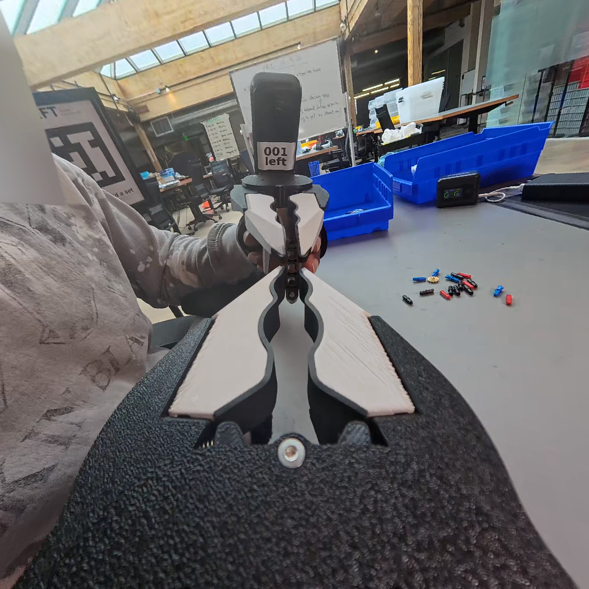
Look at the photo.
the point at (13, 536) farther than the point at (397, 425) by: 0.3 ft.
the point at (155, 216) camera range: 11.2 ft.
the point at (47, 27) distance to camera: 12.7 ft.
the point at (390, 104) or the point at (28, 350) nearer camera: The point at (28, 350).
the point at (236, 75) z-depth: 6.5 ft.
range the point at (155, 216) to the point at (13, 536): 12.8 ft.
